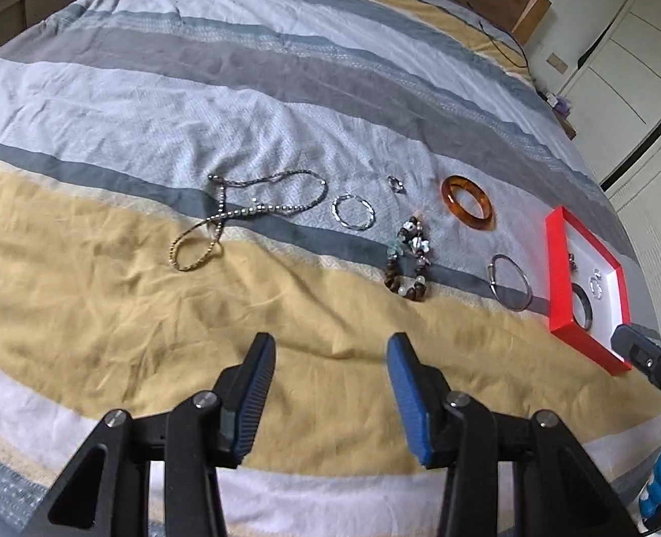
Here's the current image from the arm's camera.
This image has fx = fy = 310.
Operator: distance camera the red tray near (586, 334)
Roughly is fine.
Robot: around 27 cm
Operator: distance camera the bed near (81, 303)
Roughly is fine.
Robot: around 17 cm
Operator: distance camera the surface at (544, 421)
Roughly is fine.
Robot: around 6 cm
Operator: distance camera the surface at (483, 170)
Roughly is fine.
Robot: around 40 cm
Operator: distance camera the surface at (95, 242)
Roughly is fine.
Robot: around 19 cm
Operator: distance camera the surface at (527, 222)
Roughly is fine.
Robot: around 37 cm
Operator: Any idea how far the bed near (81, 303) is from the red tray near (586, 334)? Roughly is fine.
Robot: around 49 cm
